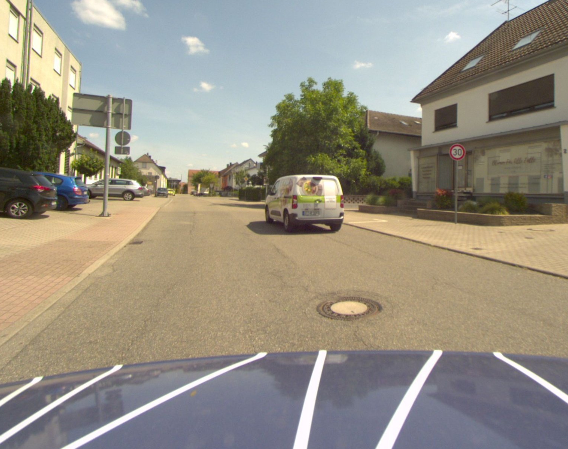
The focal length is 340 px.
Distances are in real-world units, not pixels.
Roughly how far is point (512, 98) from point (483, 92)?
1.80 meters

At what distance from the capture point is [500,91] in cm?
1527

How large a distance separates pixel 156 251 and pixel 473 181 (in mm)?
15155

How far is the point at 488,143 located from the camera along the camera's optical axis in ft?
51.1

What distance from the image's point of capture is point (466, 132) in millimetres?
17591

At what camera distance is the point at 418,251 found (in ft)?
26.8

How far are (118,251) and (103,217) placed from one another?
6.26 m

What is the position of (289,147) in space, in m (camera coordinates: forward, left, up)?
(24.17, -0.59, 5.61)

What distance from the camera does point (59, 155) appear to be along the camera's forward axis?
56.0 feet

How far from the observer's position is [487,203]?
12786mm

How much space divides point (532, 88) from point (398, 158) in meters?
14.5

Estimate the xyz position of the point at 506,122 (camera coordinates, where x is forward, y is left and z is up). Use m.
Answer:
(15.07, -11.03, 4.98)

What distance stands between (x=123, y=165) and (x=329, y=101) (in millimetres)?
46999

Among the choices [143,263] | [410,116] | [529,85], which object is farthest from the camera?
[410,116]

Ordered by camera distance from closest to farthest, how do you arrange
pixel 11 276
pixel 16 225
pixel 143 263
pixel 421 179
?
pixel 11 276, pixel 143 263, pixel 16 225, pixel 421 179

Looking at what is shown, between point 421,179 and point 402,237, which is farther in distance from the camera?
point 421,179

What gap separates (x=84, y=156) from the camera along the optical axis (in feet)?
97.3

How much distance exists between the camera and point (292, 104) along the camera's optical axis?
24.3 meters

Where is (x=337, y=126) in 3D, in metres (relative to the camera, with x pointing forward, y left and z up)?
(23.65, -4.01, 7.09)

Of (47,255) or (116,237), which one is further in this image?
(116,237)

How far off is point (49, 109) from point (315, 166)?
564 inches

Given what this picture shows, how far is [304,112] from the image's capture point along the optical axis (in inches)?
909

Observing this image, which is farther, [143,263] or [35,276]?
[143,263]
